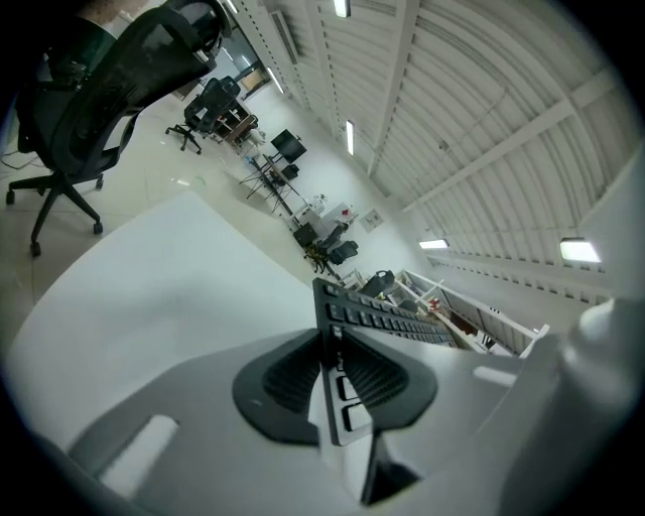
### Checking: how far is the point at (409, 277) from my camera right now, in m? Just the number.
3.89

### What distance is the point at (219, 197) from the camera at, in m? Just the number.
1.71

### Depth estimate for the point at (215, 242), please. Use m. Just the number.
0.28

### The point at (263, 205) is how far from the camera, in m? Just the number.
3.04

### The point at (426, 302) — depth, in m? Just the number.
2.20

